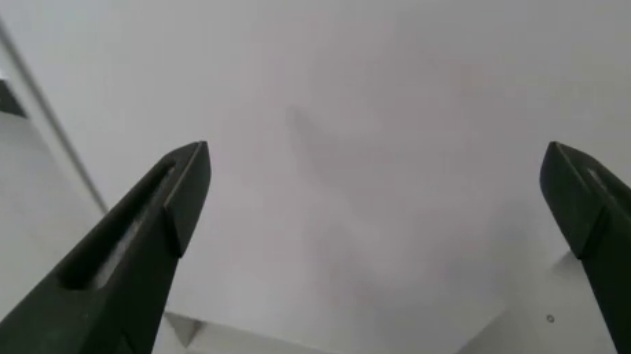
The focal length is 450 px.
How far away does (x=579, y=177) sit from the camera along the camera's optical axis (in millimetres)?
101

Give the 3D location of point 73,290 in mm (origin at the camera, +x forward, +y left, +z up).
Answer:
(78, 41, -19)

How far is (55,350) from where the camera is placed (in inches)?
2.57

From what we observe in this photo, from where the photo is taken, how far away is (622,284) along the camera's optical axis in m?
0.085

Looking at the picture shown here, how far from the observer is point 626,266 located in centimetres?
8.4

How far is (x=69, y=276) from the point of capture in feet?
0.259

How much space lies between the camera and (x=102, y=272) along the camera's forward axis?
8.3 centimetres

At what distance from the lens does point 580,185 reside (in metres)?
0.101

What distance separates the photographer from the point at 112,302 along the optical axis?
75mm
